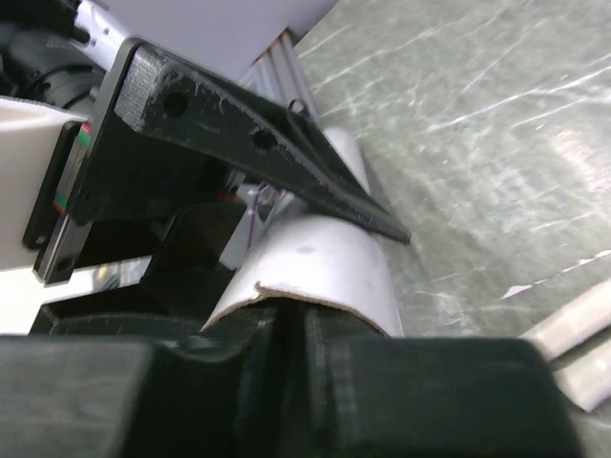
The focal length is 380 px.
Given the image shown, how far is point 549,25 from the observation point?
35.9 cm

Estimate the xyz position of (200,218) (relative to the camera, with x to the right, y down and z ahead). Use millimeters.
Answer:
(-53, -4, 177)

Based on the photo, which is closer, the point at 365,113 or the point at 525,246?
the point at 525,246

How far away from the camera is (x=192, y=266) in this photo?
195 mm

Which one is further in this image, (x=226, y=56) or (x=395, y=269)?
(x=226, y=56)

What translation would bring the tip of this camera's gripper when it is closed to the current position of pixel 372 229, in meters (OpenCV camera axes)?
(0.030, -0.017, 0.007)

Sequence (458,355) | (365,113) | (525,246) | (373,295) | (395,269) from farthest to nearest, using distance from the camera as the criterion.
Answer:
1. (365,113)
2. (395,269)
3. (525,246)
4. (373,295)
5. (458,355)

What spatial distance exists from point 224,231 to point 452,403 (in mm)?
180

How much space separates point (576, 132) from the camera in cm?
32.1

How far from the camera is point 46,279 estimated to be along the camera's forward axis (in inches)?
5.18

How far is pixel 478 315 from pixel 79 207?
322 mm

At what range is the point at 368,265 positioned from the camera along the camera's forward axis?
0.123m

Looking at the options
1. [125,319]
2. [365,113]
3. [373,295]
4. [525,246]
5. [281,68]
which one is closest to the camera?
[373,295]

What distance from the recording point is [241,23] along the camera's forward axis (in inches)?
24.49

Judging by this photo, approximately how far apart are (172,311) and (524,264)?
29.3 cm

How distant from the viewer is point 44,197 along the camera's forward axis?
119 millimetres

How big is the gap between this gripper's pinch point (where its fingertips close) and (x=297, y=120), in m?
0.073

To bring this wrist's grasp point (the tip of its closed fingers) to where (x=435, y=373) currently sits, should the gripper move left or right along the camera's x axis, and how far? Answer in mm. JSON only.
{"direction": "right", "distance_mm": 16}

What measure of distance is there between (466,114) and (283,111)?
0.292 metres

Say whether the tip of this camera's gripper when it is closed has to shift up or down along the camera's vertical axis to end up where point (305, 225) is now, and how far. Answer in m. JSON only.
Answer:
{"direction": "up", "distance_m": 0.019}

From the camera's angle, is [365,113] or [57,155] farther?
[365,113]

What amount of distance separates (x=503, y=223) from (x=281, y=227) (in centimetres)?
27.1

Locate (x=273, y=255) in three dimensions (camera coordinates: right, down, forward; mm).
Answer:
(-12, 9, 119)

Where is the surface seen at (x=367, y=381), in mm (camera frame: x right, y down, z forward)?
(6, 17, 41)

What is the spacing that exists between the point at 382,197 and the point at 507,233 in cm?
14.3

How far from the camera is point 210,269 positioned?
20.0 centimetres

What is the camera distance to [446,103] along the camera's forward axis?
412 millimetres
